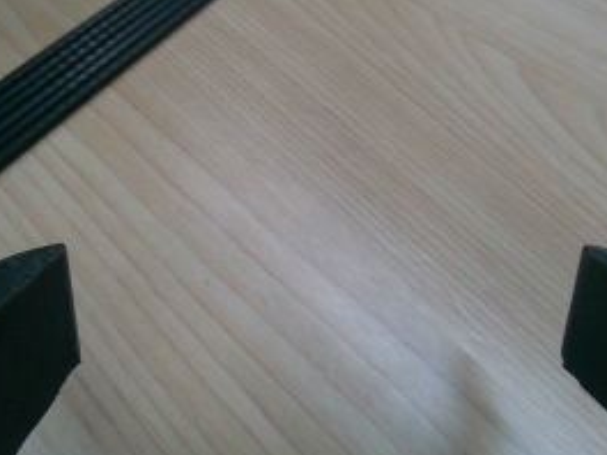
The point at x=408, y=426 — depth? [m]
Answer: about 0.125 meters
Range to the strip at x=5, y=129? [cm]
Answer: about 16.8 centimeters
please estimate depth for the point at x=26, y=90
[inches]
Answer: about 6.9 inches
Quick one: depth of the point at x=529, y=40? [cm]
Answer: about 18.3 centimeters
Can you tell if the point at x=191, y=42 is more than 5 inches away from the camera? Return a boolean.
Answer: true
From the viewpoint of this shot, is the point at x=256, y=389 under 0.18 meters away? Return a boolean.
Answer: true
